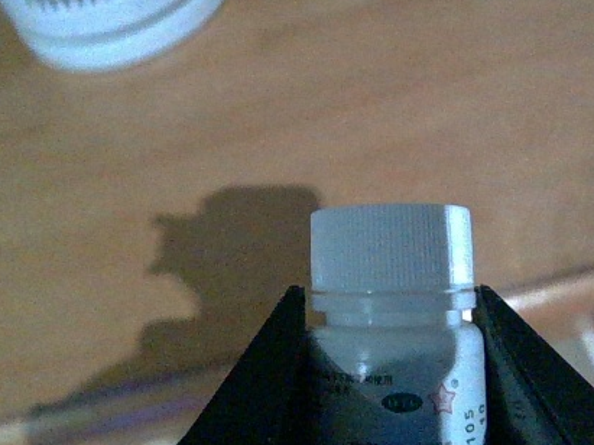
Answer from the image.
Give an estimate of the distance between the surface at [117, 153] and the surface at [463, 262]. (in mm) No need to be exact. Don't use digits.
two hundred nineteen millimetres
Give an estimate of the distance between the surface at [383, 169] and the surface at [282, 398]. (in mm) No need to be exact. Don't use digits.
one hundred seventy-one millimetres
Give an estimate of the distance between the surface at [558, 246] and the surface at [518, 338]. (in mm) No need to be exact. Don't use digits.
one hundred thirty-eight millimetres
What's the distance to the surface at [383, 169] from the camera position? (in mm) No need to be exact. Don't use digits.
two hundred thirty-six millimetres
i need the depth for the surface at [117, 153]
(in mm) No need to be exact. Don't use digits.
two hundred seventy-four millimetres
does the surface at [558, 246] sit further than 400 millimetres away from the lens
Answer yes or no.
no
